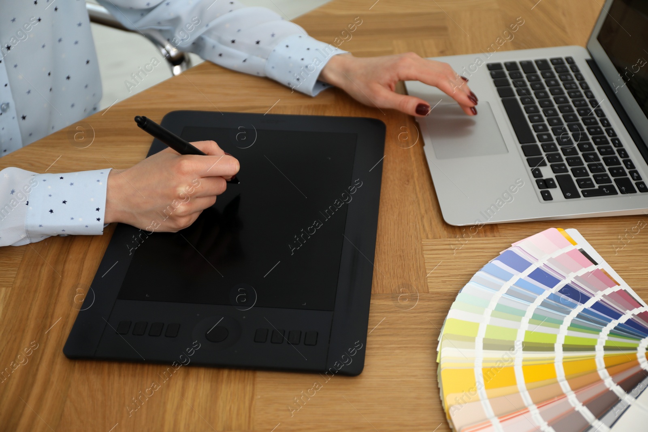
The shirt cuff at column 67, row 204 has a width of 8 cm.
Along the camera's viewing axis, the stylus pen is 55 cm out.
